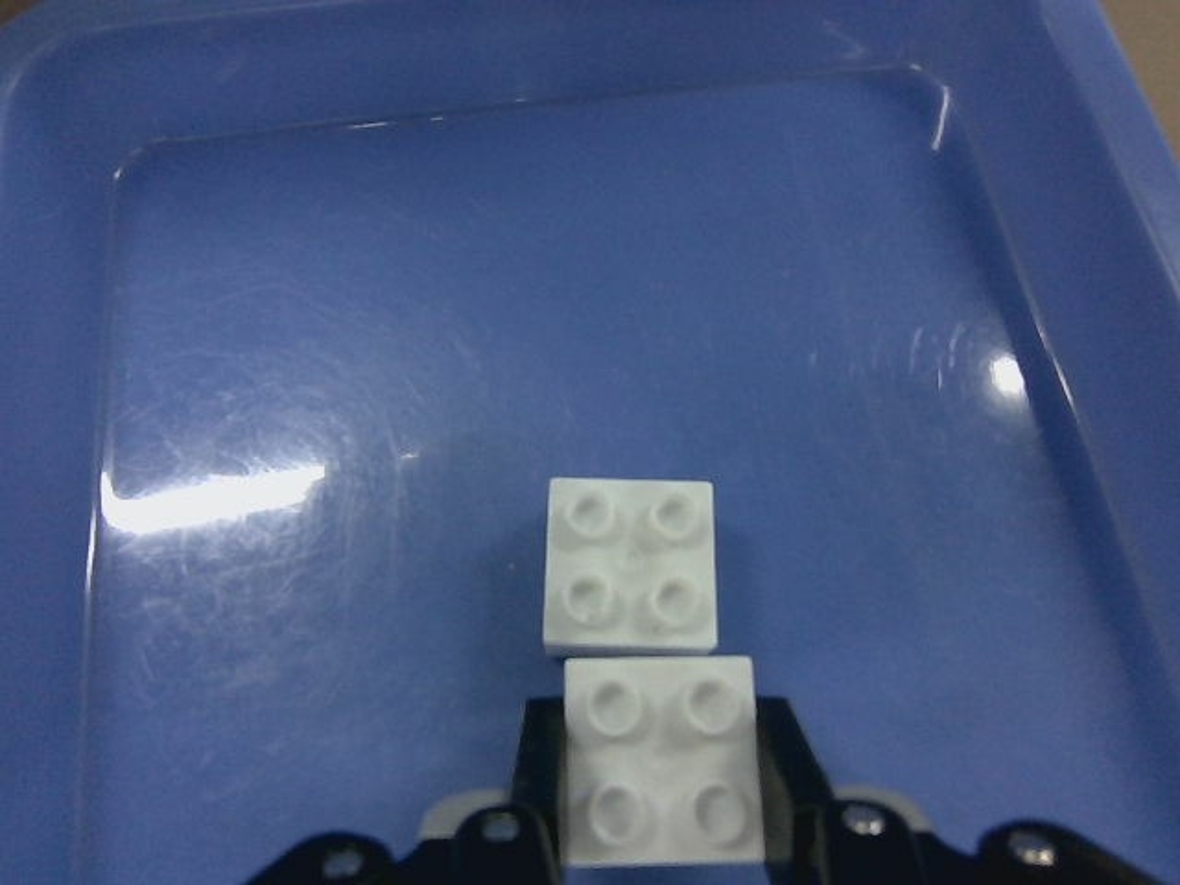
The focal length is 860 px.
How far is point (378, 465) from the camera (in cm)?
18.9
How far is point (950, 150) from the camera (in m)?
0.223
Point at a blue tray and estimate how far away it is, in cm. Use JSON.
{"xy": [358, 271], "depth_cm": 20.7}
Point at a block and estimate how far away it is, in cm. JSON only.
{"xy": [629, 544], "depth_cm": 16.3}
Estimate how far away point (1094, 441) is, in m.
0.191
